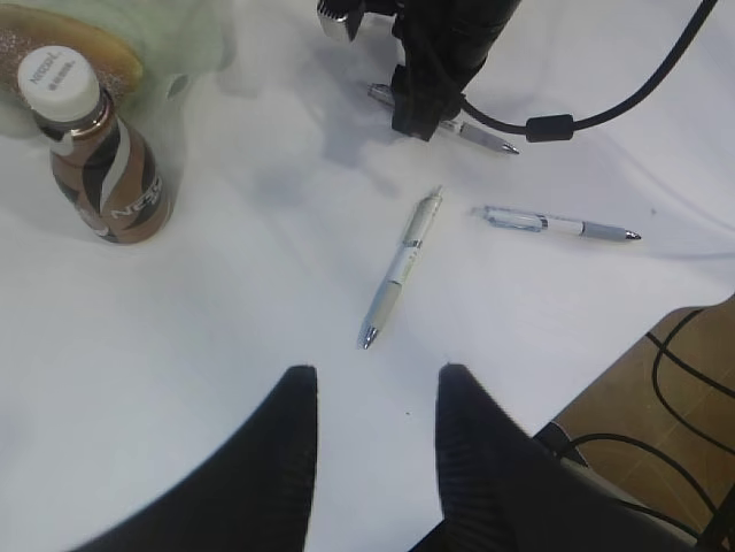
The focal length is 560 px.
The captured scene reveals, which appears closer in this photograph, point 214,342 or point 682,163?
point 214,342

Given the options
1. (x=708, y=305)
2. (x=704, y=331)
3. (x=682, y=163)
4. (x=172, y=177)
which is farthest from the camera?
(x=704, y=331)

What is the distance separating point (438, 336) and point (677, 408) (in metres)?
1.01

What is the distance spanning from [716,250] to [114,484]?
1.671 ft

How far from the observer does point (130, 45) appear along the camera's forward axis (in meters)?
0.45

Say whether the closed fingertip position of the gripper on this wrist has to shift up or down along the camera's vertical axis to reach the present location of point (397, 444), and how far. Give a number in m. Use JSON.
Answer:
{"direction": "down", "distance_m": 0.101}

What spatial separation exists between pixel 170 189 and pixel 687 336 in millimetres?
1205

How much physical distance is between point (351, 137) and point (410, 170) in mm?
56

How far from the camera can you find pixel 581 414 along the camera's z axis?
1152 millimetres

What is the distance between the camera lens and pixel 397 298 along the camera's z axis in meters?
0.43

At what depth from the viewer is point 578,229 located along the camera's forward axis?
474 millimetres

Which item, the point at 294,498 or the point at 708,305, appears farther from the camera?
the point at 708,305

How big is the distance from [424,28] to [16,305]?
321 millimetres

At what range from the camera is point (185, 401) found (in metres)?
0.38

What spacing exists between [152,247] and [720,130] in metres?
0.52

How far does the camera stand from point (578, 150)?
506mm

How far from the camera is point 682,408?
120.5cm

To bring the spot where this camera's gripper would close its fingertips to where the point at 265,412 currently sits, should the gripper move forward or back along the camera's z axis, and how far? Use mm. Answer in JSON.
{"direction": "back", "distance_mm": 24}

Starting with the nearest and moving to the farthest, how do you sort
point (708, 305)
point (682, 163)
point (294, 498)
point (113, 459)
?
point (294, 498), point (113, 459), point (708, 305), point (682, 163)

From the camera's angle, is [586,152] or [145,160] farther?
[586,152]

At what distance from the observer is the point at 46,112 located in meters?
0.27

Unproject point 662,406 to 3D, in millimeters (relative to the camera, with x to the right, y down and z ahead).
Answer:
(617, 313, 1196)

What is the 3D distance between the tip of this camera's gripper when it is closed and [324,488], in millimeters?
292

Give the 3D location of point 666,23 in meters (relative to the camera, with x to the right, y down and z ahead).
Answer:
(0.300, -0.235, 0.573)

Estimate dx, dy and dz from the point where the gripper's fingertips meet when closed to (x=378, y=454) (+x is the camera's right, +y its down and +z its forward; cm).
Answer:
(0.5, 10.6, 27.6)

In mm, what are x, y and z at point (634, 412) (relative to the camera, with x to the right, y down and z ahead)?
(551, 320, 1179)

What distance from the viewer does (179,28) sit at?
0.46 metres
